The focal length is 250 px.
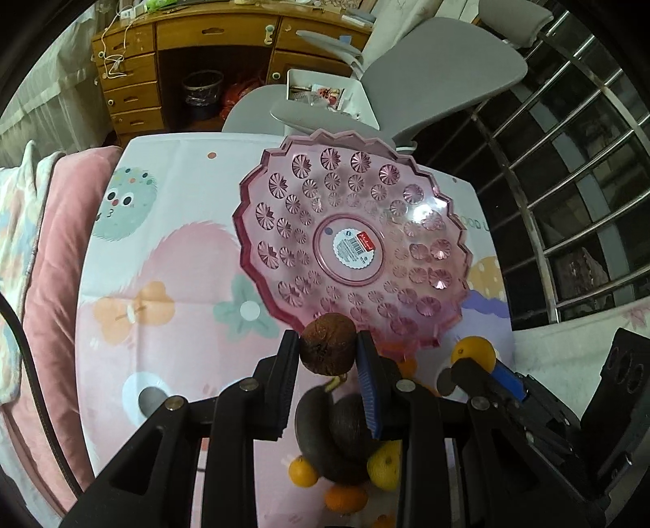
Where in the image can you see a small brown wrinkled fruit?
(327, 343)

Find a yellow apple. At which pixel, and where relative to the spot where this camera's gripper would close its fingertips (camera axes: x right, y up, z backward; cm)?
(384, 465), offset (5.9, -15.1, -5.7)

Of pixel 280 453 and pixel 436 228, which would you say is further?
pixel 436 228

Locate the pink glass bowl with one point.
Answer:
(353,248)

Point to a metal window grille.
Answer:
(568, 183)

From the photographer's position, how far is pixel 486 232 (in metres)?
0.421

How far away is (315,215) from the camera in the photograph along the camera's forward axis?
0.307 meters

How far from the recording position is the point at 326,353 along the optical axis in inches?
4.48

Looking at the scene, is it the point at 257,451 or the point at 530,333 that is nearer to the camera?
the point at 257,451

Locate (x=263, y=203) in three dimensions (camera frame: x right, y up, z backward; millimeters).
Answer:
(-62, 74, -243)

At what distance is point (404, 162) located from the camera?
0.310 metres

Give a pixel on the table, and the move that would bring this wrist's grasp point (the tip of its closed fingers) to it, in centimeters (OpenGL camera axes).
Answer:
(170, 252), offset (-17.5, 6.1, -11.7)

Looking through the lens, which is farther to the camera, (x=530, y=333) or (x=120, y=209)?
(x=530, y=333)

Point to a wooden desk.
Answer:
[170,53]

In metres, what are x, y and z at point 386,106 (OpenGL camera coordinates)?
(0.165, 0.443, -0.529)

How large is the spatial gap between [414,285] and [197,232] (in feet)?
0.883

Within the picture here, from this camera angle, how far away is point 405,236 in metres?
0.328

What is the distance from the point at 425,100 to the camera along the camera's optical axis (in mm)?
413

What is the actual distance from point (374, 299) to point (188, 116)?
1443 mm

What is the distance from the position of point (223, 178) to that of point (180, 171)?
0.066 meters

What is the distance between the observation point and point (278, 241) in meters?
0.258

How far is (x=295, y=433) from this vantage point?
8.20 inches

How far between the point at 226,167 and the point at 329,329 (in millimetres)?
288
